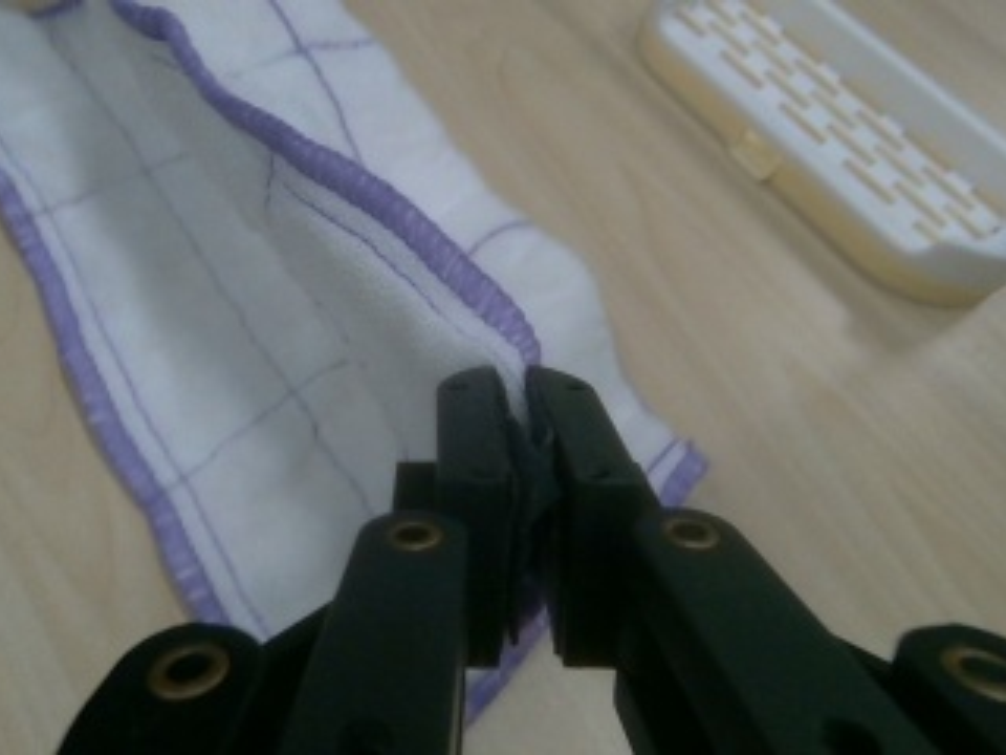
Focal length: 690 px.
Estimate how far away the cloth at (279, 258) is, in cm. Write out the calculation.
Real size ≈ 13.0 cm
Endpoints: (67, 365), (467, 165)
Size in pixels = √((467 − 67)² + (365 − 165)²) = 447 px
Depth = focal length × real size ÷ size in pixels = 690 × 13.0 ÷ 447 = 20.1 cm
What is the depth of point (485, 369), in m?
0.12
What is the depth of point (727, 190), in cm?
24.0
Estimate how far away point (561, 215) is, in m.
0.22
